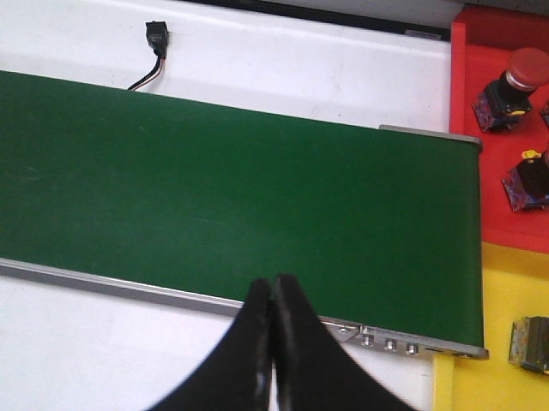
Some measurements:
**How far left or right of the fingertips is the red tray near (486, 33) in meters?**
0.213 right

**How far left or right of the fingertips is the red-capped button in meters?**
0.201 right

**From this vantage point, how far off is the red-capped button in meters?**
0.341

